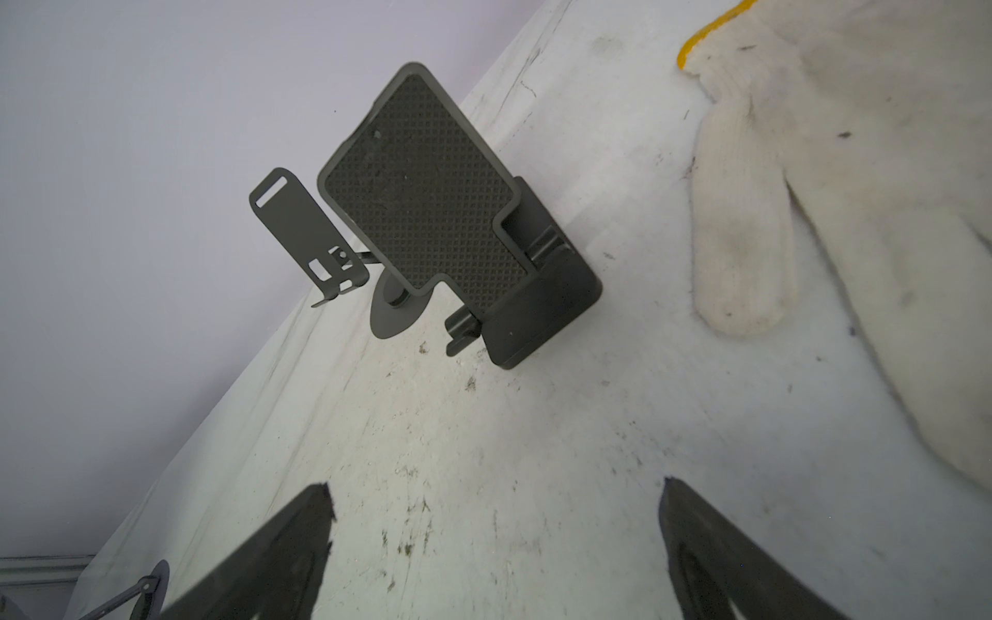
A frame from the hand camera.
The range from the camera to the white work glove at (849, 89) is 133mm.
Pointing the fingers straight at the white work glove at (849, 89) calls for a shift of 139mm to the right and 95mm up.
